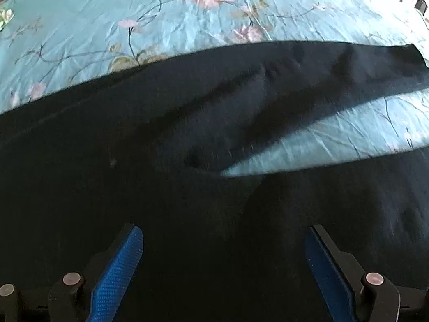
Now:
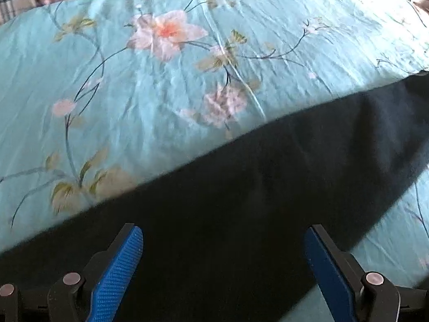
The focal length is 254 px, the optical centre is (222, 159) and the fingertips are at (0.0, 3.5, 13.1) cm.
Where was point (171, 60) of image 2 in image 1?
[211, 9]
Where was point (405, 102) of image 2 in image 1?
[385, 57]
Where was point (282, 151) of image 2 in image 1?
[281, 60]
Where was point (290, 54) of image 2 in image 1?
[299, 17]
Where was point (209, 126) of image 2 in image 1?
[233, 43]
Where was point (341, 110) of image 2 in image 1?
[329, 47]
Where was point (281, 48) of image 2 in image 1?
[292, 13]
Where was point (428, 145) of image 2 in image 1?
[399, 82]
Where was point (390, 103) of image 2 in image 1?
[371, 53]
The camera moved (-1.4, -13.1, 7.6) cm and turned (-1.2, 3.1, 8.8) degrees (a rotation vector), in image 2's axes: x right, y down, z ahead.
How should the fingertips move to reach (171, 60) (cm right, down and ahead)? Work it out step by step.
Match in image 1: (211, 9)
Lens distortion: too large to triangulate
Depth by eye: about 28.8 cm
Right of the camera: about -6.3 cm
Down from the camera: about -12.1 cm
Offset = (right, down, depth) - fingertips = (-6.3, -12.1, 28.8) - (0.0, 3.5, 13.1) = (-6.3, -15.6, 15.7) cm
Would closing now pinch that exact spot? no
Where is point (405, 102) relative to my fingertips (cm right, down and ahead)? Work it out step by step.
Match in image 1: (385, 57)
Lens distortion: too large to triangulate
Depth by eye: about 24.3 cm
Right of the camera: about 22.2 cm
Down from the camera: about -6.9 cm
Offset = (right, down, depth) - fingertips = (22.2, -6.9, 24.3) - (0.0, 3.5, 13.1) = (22.2, -10.4, 11.2) cm
Would closing now pinch that exact spot? no
